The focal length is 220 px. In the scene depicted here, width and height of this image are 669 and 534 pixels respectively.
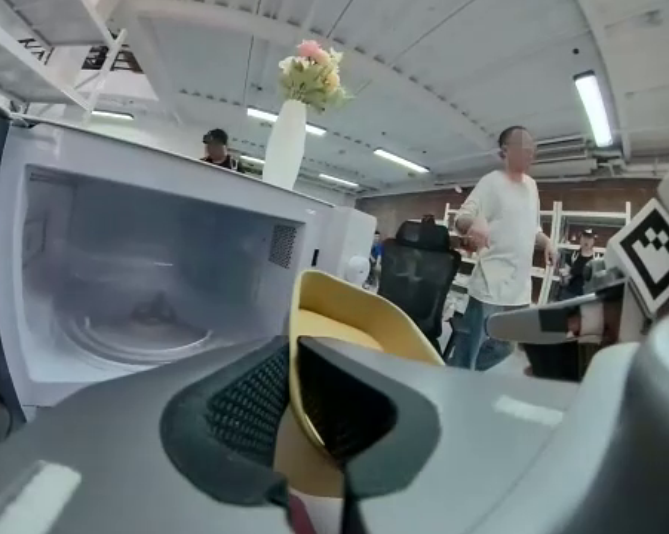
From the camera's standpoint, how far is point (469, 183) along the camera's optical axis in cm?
385.2

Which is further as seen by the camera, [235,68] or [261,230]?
[235,68]

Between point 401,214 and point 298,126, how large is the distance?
4.698 m

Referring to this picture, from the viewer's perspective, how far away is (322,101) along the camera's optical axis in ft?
1.280

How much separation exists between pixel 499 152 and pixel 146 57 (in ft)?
16.555

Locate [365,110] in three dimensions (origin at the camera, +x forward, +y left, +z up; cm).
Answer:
(282.2, -53.3, 226.9)

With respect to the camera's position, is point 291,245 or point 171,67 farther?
point 171,67

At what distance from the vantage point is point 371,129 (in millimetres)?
3392

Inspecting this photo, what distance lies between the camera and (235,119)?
338.9 centimetres

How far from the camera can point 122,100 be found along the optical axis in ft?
7.075

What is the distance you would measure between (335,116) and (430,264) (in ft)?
9.841

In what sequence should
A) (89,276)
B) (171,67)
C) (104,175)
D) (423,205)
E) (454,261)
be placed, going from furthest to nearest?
(423,205), (171,67), (454,261), (89,276), (104,175)

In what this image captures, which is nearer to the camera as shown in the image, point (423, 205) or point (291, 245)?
point (291, 245)

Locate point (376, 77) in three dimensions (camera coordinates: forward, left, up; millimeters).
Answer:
(1875, -518, 1961)

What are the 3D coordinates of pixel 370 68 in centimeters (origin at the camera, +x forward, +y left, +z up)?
(180.6, -45.6, 202.8)

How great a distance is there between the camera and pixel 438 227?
1399 millimetres

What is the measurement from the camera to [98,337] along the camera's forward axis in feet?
0.548

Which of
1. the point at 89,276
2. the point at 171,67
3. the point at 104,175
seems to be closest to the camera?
the point at 104,175

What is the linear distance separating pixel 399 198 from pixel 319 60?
4850 millimetres

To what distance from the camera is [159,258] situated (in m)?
0.342

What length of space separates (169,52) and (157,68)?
0.278 meters

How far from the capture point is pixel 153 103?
2419 mm

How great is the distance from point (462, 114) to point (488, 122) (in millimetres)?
432
